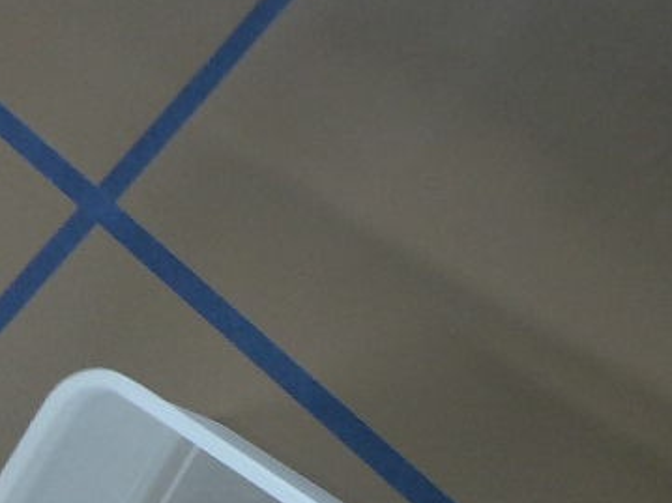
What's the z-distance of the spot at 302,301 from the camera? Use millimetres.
316 millimetres.

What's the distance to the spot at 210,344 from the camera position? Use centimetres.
32 centimetres.

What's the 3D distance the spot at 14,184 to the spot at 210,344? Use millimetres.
101 millimetres.

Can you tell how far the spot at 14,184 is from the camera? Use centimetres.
34 centimetres.

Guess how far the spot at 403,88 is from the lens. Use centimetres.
33 centimetres.

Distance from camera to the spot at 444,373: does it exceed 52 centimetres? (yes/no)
No.

